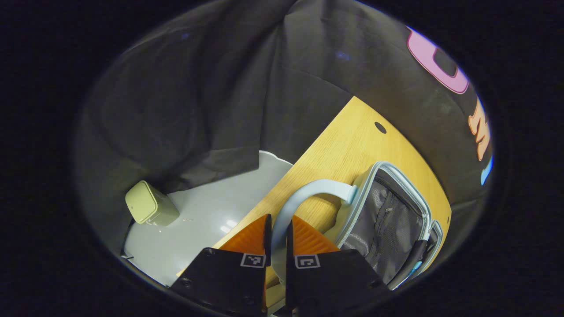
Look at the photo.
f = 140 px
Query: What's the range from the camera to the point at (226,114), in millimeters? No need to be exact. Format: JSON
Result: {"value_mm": 564}
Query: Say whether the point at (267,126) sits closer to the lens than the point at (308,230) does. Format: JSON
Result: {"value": false}
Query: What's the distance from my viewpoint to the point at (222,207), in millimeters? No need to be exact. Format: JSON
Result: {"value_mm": 781}
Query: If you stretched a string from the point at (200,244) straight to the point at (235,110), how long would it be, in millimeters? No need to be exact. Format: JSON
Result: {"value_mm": 882}
